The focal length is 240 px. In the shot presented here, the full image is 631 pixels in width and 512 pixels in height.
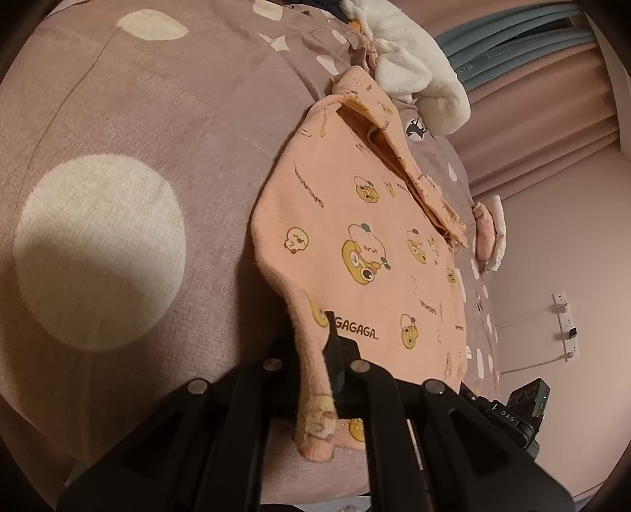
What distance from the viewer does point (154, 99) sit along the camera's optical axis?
0.074 m

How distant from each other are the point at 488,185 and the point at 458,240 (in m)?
1.467

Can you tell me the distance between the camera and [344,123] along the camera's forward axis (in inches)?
8.21

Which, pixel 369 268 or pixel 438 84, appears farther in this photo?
pixel 438 84

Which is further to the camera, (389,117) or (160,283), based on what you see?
(389,117)

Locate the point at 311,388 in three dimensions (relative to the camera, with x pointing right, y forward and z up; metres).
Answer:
(-0.001, 0.064, -0.039)

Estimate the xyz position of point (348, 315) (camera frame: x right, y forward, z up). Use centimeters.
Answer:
(1.6, 11.6, -2.9)

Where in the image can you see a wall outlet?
(566, 322)

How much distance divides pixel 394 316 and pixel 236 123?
0.148 metres

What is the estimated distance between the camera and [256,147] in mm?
114

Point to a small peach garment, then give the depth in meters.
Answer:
[366, 244], 0.150 meters

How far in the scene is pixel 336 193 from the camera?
14.7cm

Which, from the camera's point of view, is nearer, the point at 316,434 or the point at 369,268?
the point at 316,434

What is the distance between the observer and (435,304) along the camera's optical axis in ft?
0.712

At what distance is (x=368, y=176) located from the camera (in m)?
0.196

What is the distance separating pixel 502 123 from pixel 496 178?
42.5 cm

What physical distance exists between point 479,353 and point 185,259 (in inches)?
20.23

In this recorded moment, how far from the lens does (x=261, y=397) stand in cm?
6.0

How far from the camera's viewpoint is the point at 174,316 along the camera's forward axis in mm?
62

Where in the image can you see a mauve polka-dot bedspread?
(138, 130)
